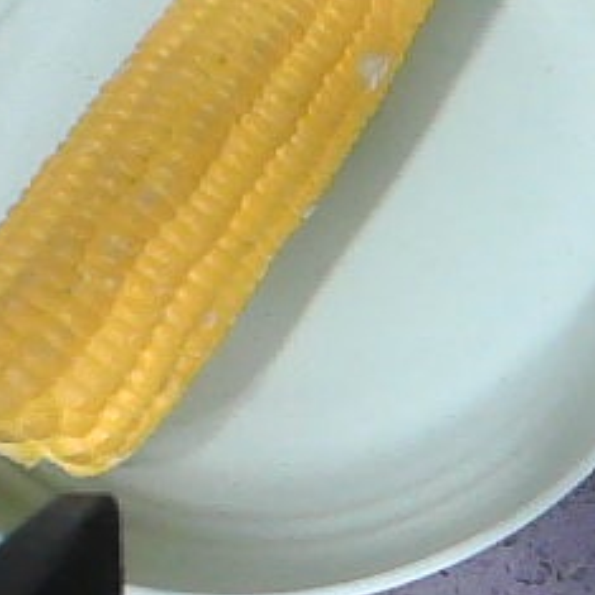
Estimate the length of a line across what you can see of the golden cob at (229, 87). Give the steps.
Real size: about 4.5 cm
Edges: (152, 28), (336, 170)
Apparent size = sqrt((336 - 152)^2 + (170 - 28)^2) = 232 px
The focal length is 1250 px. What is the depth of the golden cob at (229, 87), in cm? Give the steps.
Depth = focal length * real size / apparent size = 1250 * 4.5 / 232 = 24.2 cm
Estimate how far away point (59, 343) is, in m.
0.224
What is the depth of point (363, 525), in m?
0.250
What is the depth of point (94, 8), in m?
0.296
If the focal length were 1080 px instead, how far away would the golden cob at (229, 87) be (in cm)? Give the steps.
Depth = focal length * real size / apparent size = 1080 * 4.5 / 232 = 20.9 cm
